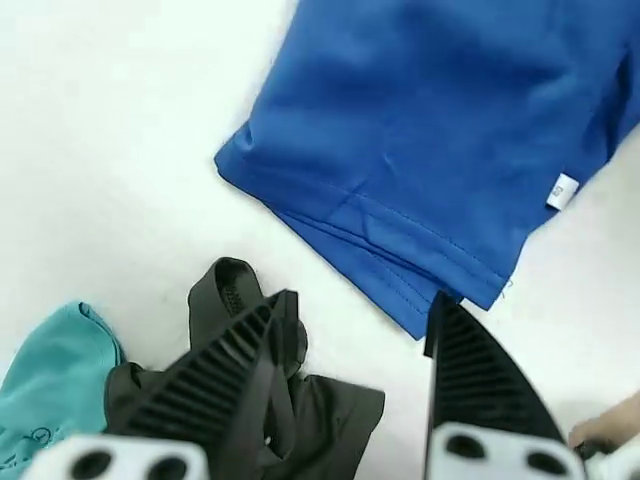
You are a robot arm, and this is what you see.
How far is the surface at [508, 374] to the small white tag at [565, 189]? Tell me briefly.
roughly 14.8 cm
How far is the surface at [107, 78] to the surface at [502, 338]? Tell me briefly.
roughly 24.9 cm
How far is the surface at [387, 169] to the surface at [543, 239]? Tell me briefly.
roughly 8.4 cm
